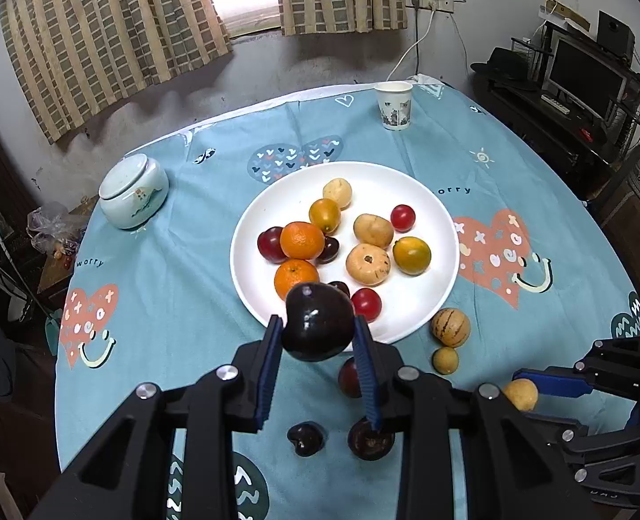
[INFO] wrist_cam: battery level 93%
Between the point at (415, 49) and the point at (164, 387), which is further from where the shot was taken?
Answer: the point at (415, 49)
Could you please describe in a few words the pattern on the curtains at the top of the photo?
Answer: Vertical stripes with dark rectangles
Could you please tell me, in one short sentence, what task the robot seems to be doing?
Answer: The gripper seems to be moving a dark, shiny fruit-like item to or from the plate.
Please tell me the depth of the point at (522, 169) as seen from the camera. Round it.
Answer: 0.35 m
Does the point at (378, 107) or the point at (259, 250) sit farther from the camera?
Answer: the point at (378, 107)
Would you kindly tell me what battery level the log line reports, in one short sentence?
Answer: The log line reports a battery level of 93%.
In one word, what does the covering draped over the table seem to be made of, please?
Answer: Fabric
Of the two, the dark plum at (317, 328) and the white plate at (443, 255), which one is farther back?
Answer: the white plate
